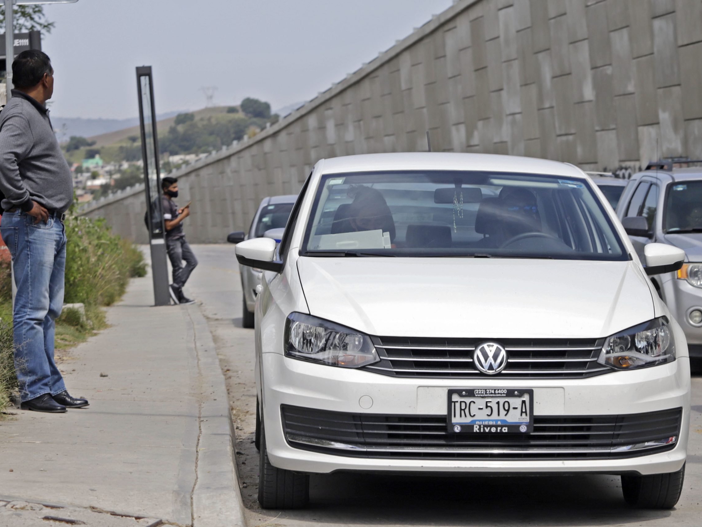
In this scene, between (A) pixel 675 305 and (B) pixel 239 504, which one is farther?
(A) pixel 675 305

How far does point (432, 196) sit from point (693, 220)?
8.95m

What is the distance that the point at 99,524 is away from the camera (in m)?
7.52

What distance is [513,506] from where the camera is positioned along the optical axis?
9721 mm

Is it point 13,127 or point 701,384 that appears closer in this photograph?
point 13,127

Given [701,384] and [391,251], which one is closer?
[391,251]

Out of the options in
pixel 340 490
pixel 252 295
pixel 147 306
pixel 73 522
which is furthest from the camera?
pixel 147 306

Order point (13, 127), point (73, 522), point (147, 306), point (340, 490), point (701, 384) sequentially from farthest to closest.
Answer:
point (147, 306)
point (701, 384)
point (13, 127)
point (340, 490)
point (73, 522)

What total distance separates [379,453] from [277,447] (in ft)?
1.72

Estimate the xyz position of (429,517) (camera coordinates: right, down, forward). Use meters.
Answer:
(0.35, 1.13, 9.24)

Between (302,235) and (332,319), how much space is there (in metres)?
1.95

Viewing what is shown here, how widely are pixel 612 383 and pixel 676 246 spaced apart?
10325 mm

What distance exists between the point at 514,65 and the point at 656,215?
55914mm

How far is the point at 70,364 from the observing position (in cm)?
1787

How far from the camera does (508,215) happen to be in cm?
1107

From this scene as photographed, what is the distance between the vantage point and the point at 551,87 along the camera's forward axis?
69208 mm

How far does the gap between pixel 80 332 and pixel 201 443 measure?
37.6ft

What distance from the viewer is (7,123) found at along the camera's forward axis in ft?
40.5

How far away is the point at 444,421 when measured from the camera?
8454mm

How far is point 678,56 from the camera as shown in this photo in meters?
52.1

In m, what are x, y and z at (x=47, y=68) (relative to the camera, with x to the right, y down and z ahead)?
(-1.85, -1.19, 12.74)

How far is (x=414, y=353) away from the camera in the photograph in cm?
849

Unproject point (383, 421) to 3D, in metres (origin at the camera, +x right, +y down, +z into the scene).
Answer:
(0.13, 0.64, 8.49)
